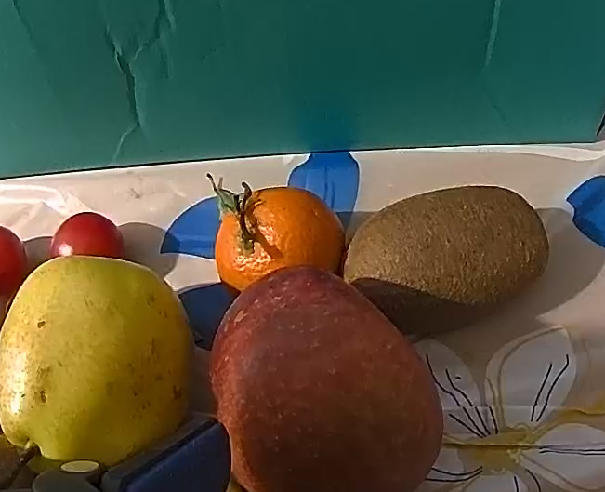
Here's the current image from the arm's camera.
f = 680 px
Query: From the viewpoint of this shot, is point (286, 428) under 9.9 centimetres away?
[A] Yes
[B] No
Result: [B] No
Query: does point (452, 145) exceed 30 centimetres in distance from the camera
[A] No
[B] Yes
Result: [A] No
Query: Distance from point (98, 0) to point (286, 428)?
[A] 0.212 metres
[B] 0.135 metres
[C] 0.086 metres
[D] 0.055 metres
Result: [B] 0.135 metres
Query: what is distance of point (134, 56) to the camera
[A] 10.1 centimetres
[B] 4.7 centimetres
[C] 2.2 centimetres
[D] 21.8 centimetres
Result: [D] 21.8 centimetres
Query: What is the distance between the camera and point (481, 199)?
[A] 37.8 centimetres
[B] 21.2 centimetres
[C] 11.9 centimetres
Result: [B] 21.2 centimetres
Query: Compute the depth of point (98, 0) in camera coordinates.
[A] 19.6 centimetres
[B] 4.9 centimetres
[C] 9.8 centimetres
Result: [A] 19.6 centimetres
